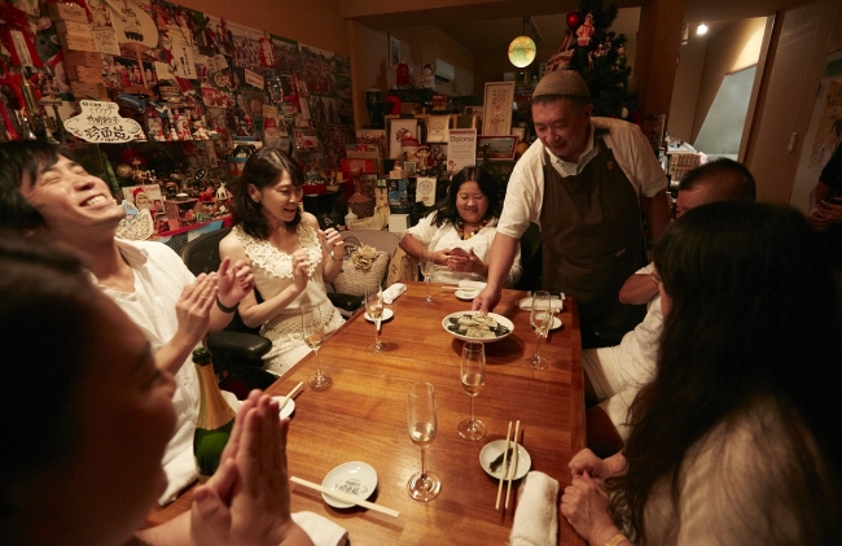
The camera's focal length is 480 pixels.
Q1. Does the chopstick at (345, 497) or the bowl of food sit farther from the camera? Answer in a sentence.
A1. Between the chopstick at (345, 497) and the bowl of food, the more distant from the lens is the bowl of food.

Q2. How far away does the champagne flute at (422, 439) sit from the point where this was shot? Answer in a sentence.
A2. The depth of the champagne flute at (422, 439) is 35.0 inches.

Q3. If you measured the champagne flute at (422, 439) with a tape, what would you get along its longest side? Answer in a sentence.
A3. Measured end to end, the champagne flute at (422, 439) is approximately 8.6 inches.

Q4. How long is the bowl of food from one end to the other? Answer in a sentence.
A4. From one end to the other, the bowl of food is roughly 8.1 inches.

